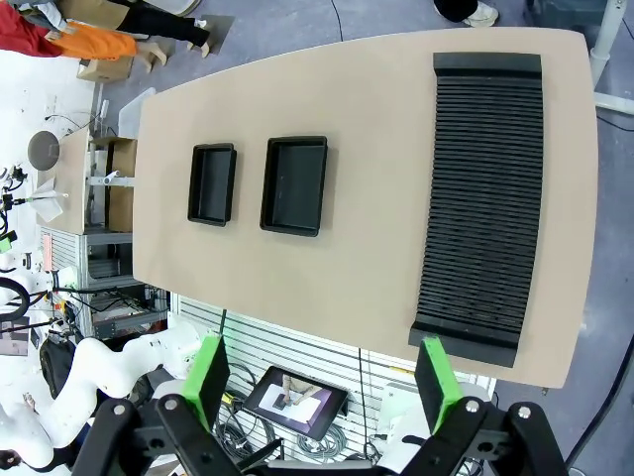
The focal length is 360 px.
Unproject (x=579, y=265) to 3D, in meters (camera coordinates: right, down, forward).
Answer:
(0.406, 0.028, 0.443)

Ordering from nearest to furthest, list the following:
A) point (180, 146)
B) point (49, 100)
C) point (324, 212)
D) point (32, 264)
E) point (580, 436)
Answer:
point (324, 212), point (180, 146), point (580, 436), point (32, 264), point (49, 100)

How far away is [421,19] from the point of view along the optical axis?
1.341 metres

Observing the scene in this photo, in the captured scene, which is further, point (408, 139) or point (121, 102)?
point (121, 102)

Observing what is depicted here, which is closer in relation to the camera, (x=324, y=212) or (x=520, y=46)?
(x=520, y=46)

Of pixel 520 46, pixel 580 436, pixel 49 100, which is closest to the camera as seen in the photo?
pixel 520 46

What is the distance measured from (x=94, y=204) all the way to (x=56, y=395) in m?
1.401

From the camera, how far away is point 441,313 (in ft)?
1.798

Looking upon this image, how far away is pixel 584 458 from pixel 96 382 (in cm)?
193.5

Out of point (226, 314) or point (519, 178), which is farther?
point (226, 314)

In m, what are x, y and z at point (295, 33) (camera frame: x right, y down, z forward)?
(-0.116, -1.162, 1.679)

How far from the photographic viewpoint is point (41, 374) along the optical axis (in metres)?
2.346

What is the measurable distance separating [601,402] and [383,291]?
4.281 feet

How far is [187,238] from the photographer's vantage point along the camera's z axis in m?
0.901

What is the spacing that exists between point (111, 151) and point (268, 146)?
191.9cm

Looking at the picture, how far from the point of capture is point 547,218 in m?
0.465

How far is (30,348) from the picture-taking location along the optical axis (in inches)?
88.37

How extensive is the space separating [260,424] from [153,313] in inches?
62.57

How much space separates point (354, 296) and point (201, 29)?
2.087 metres

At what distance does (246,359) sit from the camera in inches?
39.61

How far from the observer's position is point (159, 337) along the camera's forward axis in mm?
1007

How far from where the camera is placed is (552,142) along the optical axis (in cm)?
45.0

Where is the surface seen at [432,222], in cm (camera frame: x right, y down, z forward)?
(18.6, -4.0, 55.0)
